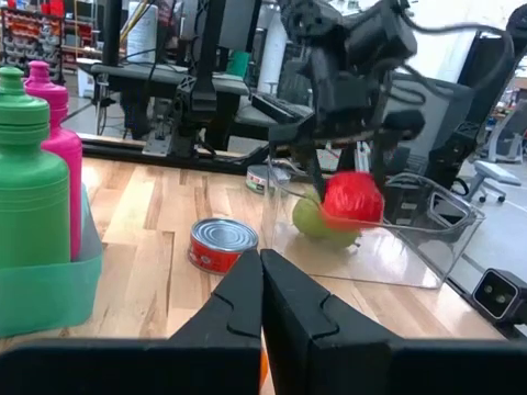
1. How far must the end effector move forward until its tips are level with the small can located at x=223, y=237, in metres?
0.288
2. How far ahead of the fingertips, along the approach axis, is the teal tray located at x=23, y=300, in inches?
5.1
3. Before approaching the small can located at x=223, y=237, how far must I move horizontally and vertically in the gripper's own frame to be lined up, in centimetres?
1.7 left / 13.1 down
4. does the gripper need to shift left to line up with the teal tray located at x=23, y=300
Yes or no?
yes
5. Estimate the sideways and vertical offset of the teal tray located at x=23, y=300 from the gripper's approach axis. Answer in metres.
0.167 left / 0.108 down
